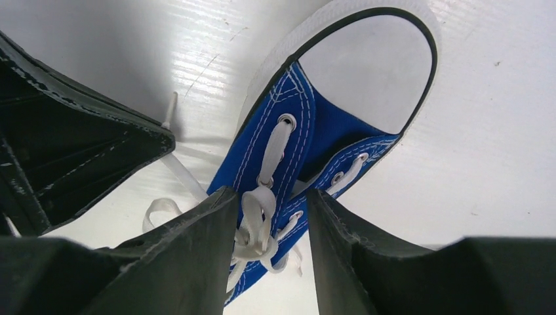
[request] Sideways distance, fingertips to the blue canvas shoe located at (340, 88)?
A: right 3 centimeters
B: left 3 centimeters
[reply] A: right 3 centimeters
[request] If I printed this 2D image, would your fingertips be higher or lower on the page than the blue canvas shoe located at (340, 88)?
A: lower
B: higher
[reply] A: lower
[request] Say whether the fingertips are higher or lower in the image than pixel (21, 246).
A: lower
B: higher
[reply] B: higher
